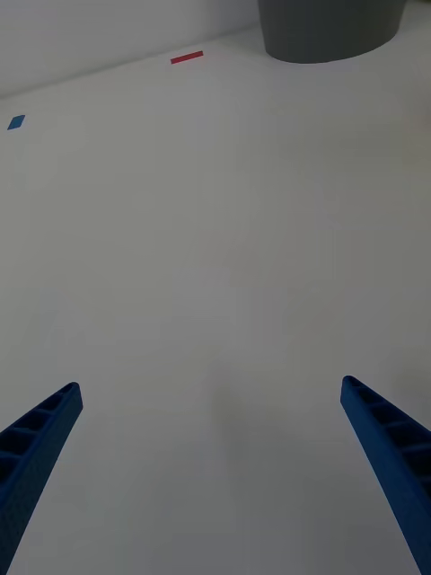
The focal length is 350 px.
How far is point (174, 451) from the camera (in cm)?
17.1
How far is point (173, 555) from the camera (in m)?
0.145
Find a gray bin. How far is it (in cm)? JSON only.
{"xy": [331, 27], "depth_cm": 36.2}
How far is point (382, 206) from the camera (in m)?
0.241
